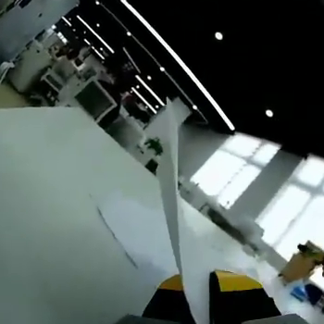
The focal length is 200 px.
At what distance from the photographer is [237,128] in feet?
16.176

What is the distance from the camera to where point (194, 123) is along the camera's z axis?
6.952 meters

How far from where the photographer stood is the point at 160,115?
5.880 m

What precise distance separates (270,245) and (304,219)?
635 millimetres

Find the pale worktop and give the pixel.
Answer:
(4, 235)

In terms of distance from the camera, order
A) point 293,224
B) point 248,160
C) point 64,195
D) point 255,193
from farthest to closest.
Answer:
point 248,160 → point 255,193 → point 293,224 → point 64,195

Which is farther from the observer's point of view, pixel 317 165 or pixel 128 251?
pixel 317 165

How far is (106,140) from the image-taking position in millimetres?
794

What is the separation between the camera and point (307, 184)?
2.483 metres

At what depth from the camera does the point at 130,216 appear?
309 millimetres

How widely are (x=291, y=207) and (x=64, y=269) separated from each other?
3186mm

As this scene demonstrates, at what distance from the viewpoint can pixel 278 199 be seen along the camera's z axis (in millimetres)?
2738

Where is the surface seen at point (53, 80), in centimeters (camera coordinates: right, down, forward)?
(-190.1, -135.7, 271.6)

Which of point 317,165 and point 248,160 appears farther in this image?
point 248,160

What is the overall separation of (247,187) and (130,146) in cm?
229.9

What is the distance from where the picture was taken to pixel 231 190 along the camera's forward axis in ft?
12.214

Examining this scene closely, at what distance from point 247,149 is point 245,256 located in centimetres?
359.3

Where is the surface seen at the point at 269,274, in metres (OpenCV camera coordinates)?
(0.642, 0.705, 0.930)
